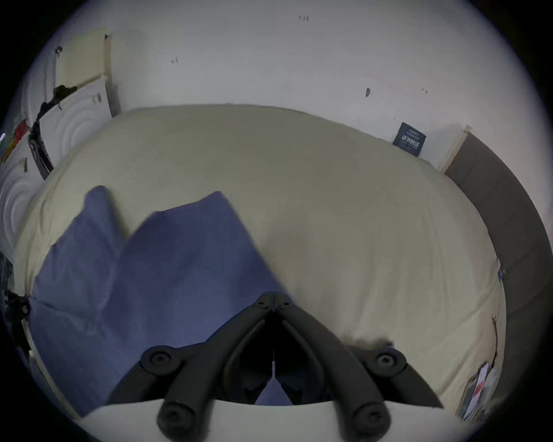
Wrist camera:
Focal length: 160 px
Please tell me whether the surface at (207, 125) or the surface at (232, 199) is farther from the camera. The surface at (207, 125)
What's the range from the camera to the surface at (226, 161), in mm? 274 mm
The surface at (290, 128) or the surface at (287, 79), farther from camera? The surface at (287, 79)
Between the surface at (287, 79) and the surface at (226, 167), what's the distance, in mm? 606 mm
What distance is the surface at (226, 167) from the camera at, in mm? 261 mm
